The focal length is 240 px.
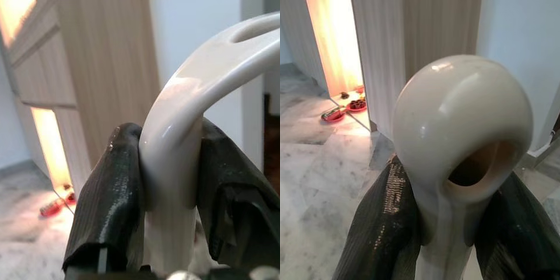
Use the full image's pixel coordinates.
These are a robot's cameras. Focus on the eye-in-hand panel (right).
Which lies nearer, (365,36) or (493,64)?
(493,64)

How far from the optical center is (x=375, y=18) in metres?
1.025

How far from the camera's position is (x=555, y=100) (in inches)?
41.63

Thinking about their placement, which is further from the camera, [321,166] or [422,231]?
[321,166]

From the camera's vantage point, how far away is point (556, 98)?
3.451 ft

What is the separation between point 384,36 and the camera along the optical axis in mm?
1025

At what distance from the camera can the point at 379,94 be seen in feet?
4.142

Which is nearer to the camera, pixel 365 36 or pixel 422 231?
pixel 422 231

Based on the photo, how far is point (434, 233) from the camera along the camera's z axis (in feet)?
0.229

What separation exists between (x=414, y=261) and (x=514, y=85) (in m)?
0.055

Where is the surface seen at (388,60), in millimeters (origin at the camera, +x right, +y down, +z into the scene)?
(-140, -358, 1070)

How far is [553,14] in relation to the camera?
914 mm

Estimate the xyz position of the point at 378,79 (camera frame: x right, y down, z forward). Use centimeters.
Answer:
(-21.1, -30.7, 121.1)

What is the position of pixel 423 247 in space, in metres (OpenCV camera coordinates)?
(0.001, 0.036, 0.080)

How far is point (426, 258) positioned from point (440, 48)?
1.093 meters

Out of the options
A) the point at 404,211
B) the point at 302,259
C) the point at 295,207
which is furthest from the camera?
the point at 295,207

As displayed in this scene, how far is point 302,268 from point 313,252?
5.9 centimetres

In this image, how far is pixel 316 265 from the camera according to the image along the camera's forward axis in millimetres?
865

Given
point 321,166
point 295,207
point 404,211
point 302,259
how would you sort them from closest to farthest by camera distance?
point 404,211, point 302,259, point 295,207, point 321,166

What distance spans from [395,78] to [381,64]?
116 mm

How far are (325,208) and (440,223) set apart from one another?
3.637ft

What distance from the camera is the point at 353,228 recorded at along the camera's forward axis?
0.061 meters

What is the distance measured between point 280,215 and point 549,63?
4.323ft
